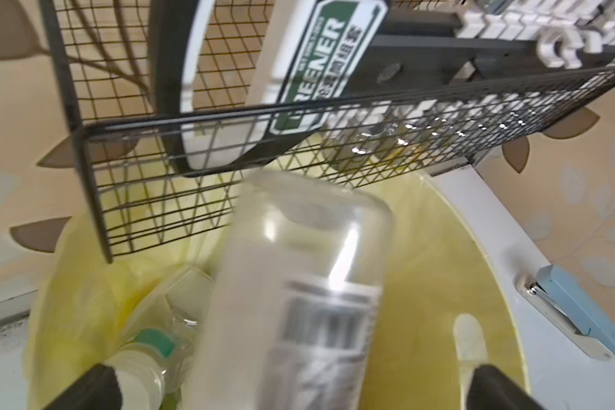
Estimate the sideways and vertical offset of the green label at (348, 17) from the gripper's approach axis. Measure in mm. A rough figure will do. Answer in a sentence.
In the gripper frame, pointing the fingers straight at the green label at (348, 17) calls for a shift of 19 millimetres right and 78 millimetres up.
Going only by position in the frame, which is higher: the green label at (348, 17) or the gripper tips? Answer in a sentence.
In the frame, the green label at (348, 17) appears higher than the gripper tips.
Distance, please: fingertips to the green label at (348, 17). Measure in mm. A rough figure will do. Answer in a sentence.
The green label at (348, 17) is located 113 millimetres from the end effector's fingertips.
